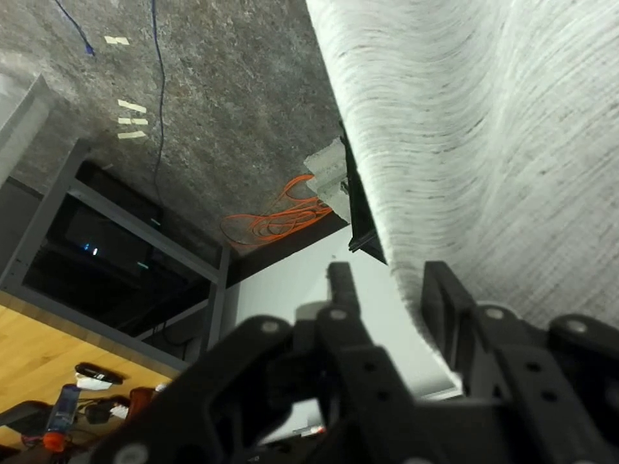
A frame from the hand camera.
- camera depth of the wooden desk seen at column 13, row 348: 1.8 m
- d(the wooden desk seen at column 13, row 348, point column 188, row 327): 0.9 m
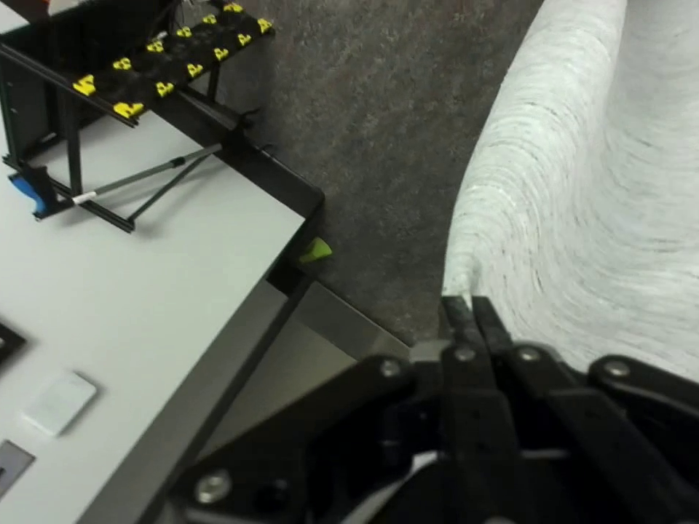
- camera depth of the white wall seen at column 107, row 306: 1.3 m
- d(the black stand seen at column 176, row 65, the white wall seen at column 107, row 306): 0.6 m
